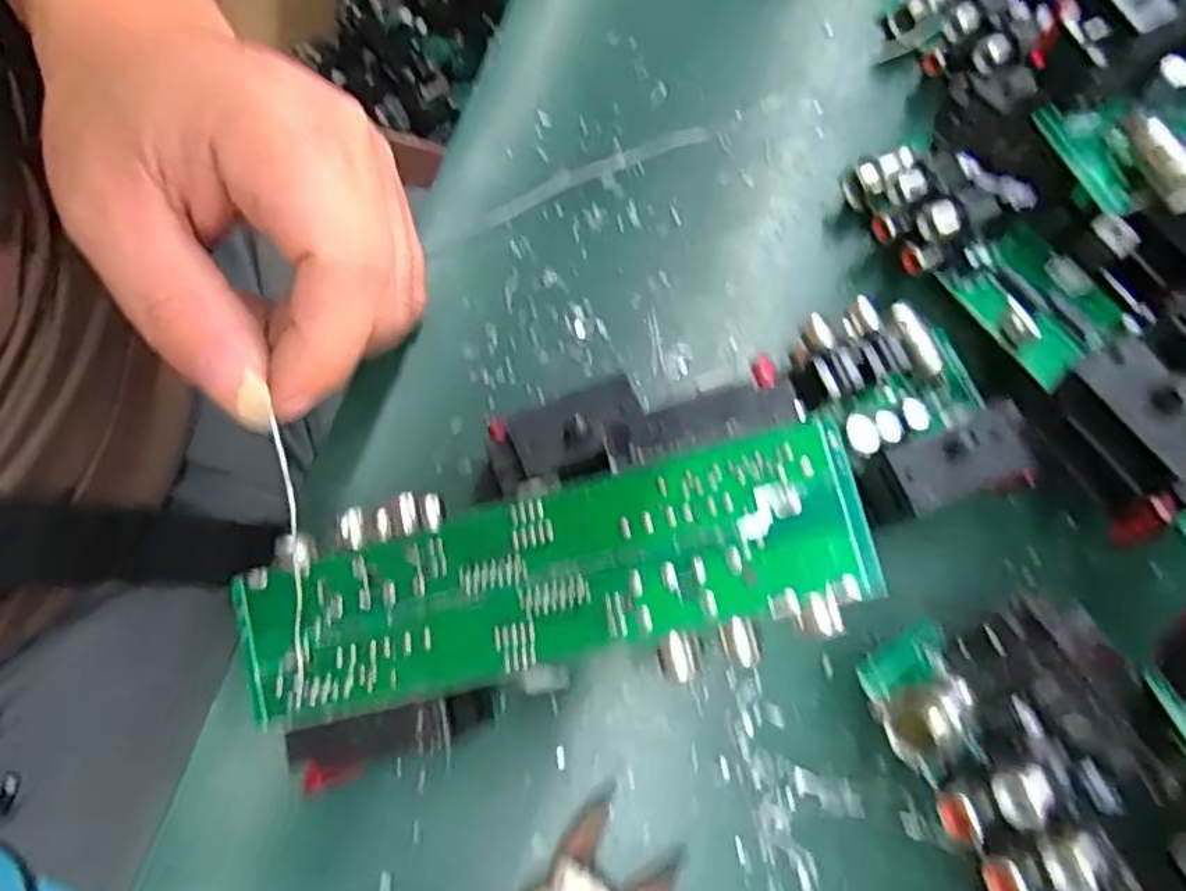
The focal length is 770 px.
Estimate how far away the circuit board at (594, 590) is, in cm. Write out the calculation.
Edges: (242, 639), (851, 470)
Physical size: about 14.9 cm
Apparent size = sqrt((851 - 242)^2 + (639 - 470)^2) = 632 px
Depth = focal length * physical size / apparent size = 770 * 14.9 / 632 = 18.2 cm
